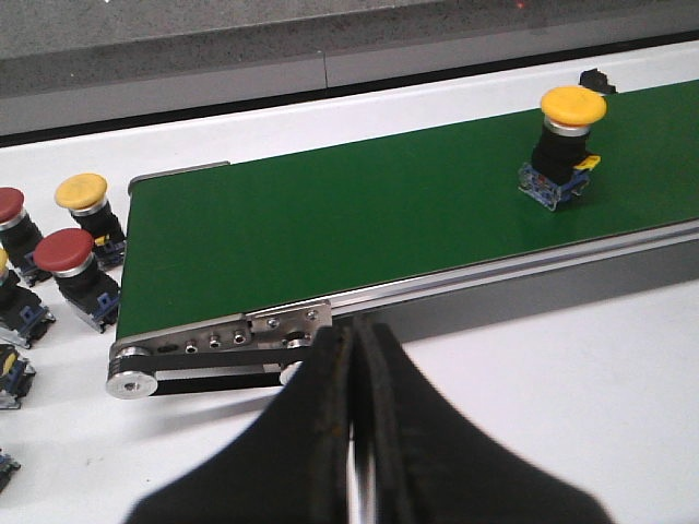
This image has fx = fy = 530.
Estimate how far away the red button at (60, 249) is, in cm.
35.7
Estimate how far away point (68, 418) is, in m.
0.36
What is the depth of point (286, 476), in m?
0.06
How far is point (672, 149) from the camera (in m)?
0.41
